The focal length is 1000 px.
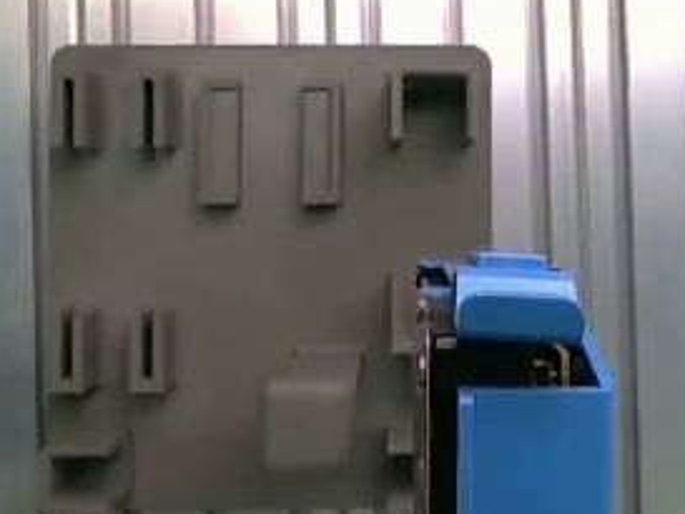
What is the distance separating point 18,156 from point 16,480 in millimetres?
153

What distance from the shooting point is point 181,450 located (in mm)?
476

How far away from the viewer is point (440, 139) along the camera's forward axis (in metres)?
0.462

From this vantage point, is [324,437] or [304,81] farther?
[304,81]

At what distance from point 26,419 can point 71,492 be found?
0.055 meters

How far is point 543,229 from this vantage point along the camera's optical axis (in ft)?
1.546

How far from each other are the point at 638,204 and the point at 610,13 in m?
0.093

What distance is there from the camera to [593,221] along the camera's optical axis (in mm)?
470

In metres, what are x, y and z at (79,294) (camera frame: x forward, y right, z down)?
(0.475, -0.121, 0.017)

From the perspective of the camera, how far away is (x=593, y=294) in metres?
0.470

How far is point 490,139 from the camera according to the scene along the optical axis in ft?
1.526

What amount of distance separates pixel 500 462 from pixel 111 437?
14.15 inches

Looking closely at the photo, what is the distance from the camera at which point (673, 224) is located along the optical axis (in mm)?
467

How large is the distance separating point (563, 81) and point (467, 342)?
0.362 meters

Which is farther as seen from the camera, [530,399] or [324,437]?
[324,437]

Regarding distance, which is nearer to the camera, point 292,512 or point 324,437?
point 324,437

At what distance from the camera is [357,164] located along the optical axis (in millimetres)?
462

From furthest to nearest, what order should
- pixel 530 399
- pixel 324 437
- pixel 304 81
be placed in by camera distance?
pixel 304 81, pixel 324 437, pixel 530 399

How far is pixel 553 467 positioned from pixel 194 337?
36.5cm

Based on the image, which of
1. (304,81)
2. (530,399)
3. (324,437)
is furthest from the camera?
(304,81)

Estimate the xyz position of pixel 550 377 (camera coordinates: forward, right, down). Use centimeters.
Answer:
(12.9, 2.7, 1.6)

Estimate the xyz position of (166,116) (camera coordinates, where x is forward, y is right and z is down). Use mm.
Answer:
(451, -78, -63)

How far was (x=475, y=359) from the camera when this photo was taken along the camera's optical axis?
0.425 feet
